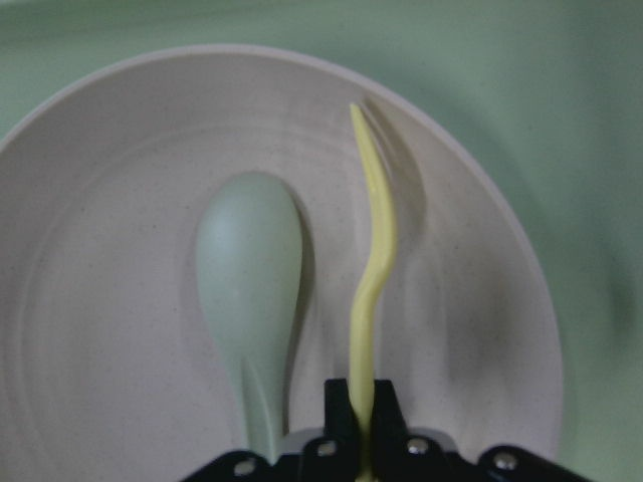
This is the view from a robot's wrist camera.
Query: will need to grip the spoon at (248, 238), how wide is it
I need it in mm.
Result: Approximately 30 millimetres.
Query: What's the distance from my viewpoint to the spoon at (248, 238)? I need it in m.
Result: Close to 0.151 metres.
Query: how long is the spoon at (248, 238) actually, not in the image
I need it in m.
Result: It's about 0.079 metres long.
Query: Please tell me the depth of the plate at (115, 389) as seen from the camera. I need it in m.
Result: Maybe 0.170 metres.
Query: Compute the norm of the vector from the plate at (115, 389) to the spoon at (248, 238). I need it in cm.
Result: Around 7.8 centimetres.
